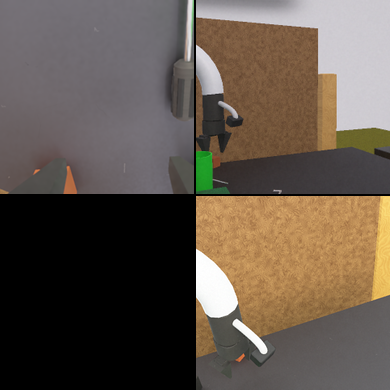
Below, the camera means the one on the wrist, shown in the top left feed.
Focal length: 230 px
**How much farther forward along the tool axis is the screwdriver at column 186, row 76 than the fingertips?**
It's 4.6 centimetres.

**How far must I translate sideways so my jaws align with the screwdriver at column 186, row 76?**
4.4 centimetres right, roughly.

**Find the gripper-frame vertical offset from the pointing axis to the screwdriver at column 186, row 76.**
3.1 centimetres up in the tool frame.

